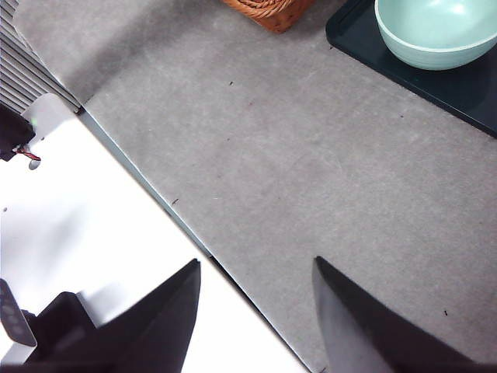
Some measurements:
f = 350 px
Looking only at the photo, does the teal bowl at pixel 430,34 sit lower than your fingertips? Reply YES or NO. NO
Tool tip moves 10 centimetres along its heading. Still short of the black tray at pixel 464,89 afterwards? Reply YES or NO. YES
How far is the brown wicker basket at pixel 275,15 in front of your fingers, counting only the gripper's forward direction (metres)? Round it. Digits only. 0.32
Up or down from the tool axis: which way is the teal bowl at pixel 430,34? up
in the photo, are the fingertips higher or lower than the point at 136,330 higher
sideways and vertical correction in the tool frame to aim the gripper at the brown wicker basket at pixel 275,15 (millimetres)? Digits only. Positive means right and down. [22, -107]
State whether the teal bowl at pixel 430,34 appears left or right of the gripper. right
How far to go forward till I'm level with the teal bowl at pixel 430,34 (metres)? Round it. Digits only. 0.29
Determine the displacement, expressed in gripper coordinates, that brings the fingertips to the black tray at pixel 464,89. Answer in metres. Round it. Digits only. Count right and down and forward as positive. [0.20, -0.04, 0.24]
